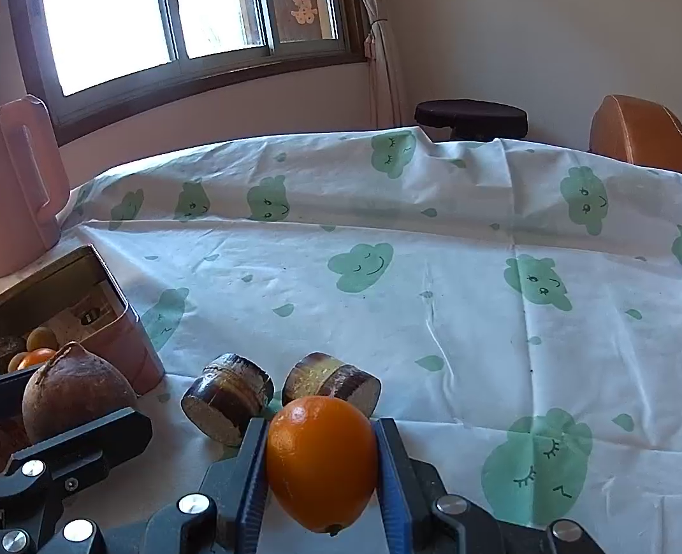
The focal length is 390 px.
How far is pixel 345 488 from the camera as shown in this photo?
91mm

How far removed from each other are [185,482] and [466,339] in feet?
0.518

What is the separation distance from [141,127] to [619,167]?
1363 mm

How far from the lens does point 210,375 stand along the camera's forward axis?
16.0 centimetres

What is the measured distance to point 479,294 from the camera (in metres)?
0.236

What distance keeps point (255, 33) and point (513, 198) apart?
177.8cm

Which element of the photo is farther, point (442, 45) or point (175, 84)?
point (442, 45)

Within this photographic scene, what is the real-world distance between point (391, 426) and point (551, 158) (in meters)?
0.308

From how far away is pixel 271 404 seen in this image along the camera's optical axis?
0.585 ft

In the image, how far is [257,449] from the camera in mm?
96

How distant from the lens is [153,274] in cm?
29.9

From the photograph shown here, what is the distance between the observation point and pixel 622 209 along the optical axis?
10.60 inches

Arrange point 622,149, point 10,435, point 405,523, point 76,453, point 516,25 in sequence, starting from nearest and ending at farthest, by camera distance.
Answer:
point 405,523 → point 76,453 → point 10,435 → point 622,149 → point 516,25

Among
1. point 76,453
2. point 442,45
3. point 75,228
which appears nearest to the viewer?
point 76,453

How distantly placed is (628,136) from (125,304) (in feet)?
4.224

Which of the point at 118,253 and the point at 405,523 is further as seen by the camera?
the point at 118,253

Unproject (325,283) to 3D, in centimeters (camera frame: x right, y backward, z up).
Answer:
(-1.1, -26.6, -0.4)

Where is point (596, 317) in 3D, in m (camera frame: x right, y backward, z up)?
(0.162, -0.209, -0.020)

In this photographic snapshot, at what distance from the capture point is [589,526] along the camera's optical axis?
106mm

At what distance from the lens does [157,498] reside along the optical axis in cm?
13.6

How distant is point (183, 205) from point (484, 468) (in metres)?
0.378

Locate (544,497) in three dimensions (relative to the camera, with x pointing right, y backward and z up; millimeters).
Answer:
(82, -120, -83)

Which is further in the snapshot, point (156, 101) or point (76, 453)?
point (156, 101)
